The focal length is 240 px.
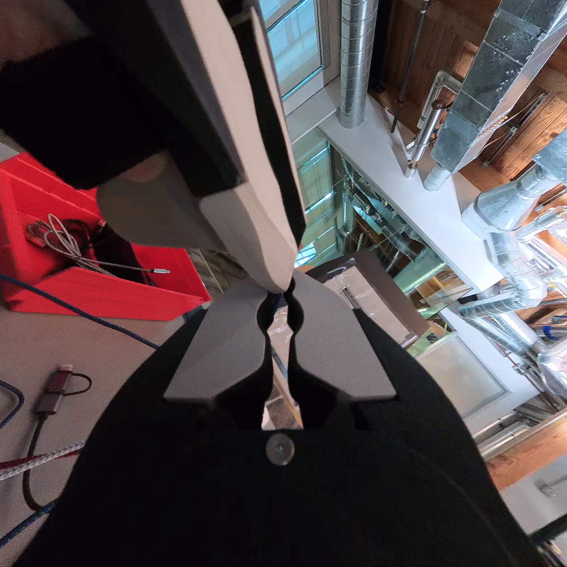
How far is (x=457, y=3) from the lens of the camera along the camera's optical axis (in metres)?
1.84

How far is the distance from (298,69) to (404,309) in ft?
11.83

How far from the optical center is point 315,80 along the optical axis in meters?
3.13

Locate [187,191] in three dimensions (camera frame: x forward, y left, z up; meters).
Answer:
(0.069, 0.028, 0.027)

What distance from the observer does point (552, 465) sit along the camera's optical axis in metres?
3.50

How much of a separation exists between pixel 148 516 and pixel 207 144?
0.07 metres

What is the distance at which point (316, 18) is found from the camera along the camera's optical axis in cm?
262.3

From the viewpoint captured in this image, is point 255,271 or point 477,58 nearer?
point 255,271

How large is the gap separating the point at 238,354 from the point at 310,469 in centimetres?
3.8

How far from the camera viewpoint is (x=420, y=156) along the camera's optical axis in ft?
8.25

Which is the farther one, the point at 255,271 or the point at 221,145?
the point at 255,271

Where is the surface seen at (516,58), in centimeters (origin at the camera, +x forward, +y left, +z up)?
(137.9, -135.1, 130.4)

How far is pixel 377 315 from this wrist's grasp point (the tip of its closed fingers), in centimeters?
48.6

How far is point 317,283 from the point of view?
0.11 meters

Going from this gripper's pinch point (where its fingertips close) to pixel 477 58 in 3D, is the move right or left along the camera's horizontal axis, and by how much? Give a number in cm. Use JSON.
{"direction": "right", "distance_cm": 125.9}

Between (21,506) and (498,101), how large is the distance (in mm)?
2585

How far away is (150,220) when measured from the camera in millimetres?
78

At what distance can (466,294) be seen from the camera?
8.627ft

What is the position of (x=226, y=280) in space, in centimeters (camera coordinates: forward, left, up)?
(384.1, 91.3, 5.5)

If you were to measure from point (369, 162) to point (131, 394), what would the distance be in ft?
11.64

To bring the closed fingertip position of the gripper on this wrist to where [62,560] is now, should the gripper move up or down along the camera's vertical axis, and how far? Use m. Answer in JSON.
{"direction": "down", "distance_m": 0.050}

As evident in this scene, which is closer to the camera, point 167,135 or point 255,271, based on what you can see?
point 167,135

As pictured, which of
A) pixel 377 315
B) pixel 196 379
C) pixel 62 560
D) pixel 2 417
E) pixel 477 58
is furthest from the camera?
pixel 477 58

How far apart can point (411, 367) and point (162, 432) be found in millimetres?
70

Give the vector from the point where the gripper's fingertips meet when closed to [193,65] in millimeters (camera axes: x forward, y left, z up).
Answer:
(-103, 15, 32)

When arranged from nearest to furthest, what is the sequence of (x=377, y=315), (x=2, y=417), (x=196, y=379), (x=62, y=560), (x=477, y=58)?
(x=62, y=560), (x=196, y=379), (x=2, y=417), (x=377, y=315), (x=477, y=58)

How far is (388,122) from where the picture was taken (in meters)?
3.09
